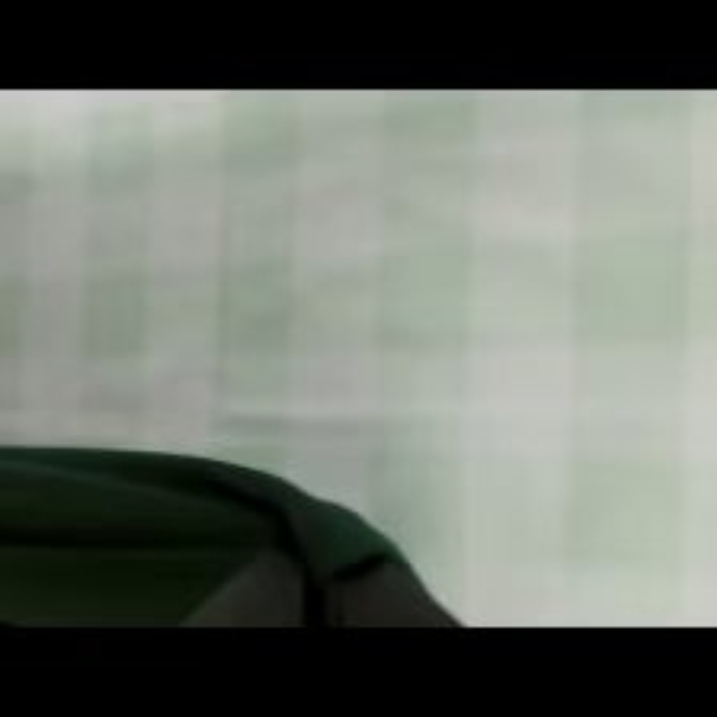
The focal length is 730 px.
### Can you see whether the point at 692,356 or the point at 411,206 is farther from the camera? Use a full sentence.
Seen from the camera, of the point at 692,356 and the point at 411,206 the further one is the point at 411,206.

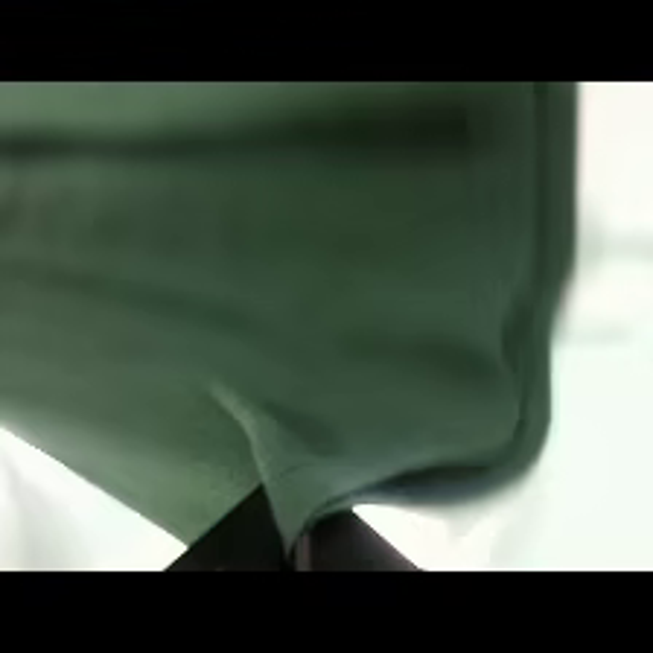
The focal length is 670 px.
### Can you see whether the point at 272,508 or the point at 537,549 is farther from the camera? Use a full sentence.
Seen from the camera, of the point at 272,508 and the point at 537,549 the further one is the point at 537,549.

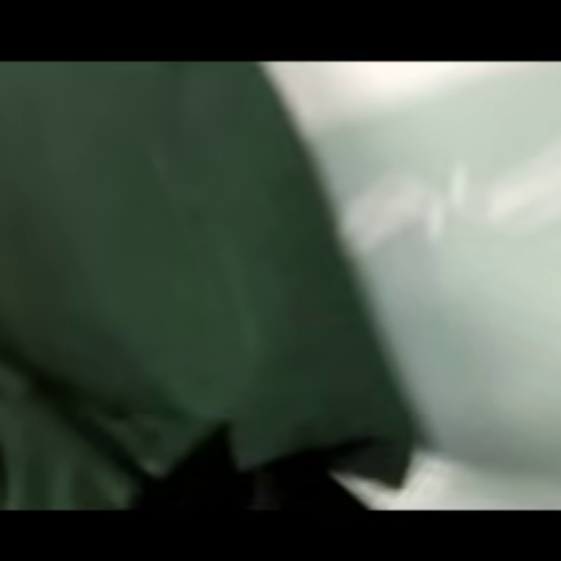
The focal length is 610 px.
### Can you see whether the point at 225,415 or the point at 546,233 is farther from the camera? Use a full sentence.
Seen from the camera, of the point at 225,415 and the point at 546,233 the further one is the point at 225,415.

